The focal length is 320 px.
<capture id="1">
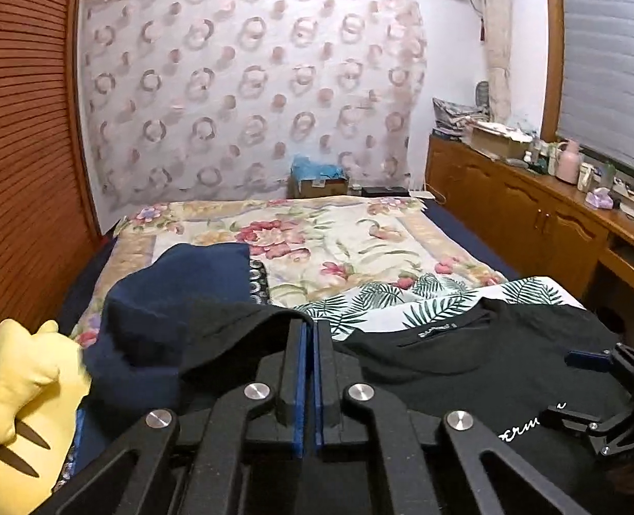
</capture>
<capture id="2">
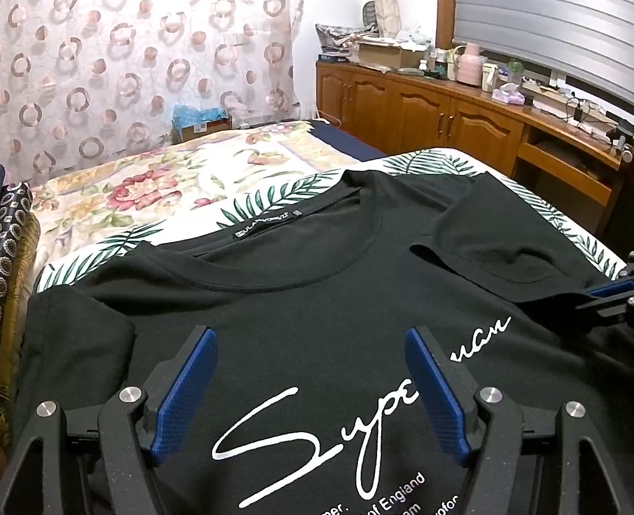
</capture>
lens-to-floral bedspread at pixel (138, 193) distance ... 0.86 metres
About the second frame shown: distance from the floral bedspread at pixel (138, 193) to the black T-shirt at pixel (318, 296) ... 0.88 metres
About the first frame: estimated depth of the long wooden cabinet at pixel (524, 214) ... 1.35 metres
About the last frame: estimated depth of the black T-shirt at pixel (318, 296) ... 0.21 metres
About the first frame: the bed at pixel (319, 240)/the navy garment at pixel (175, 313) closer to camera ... the navy garment
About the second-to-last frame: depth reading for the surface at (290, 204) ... 1.36 metres
